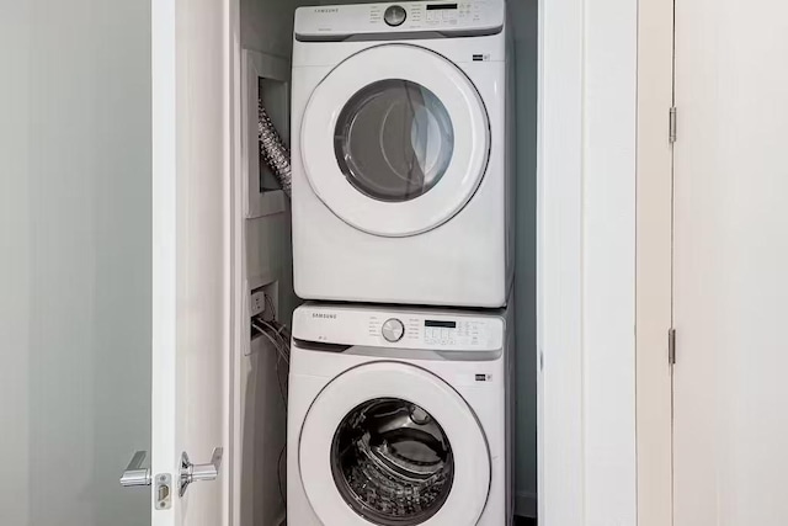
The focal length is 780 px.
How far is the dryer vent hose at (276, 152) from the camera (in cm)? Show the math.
Edges: (259, 98), (289, 196)
Real span ≈ 29.3 cm
Span in pixels = √((289 − 259)² + (196 − 98)²) = 102 px
Depth = focal length × real span ÷ span in pixels = 780 × 29.3 ÷ 102 = 224.1 cm
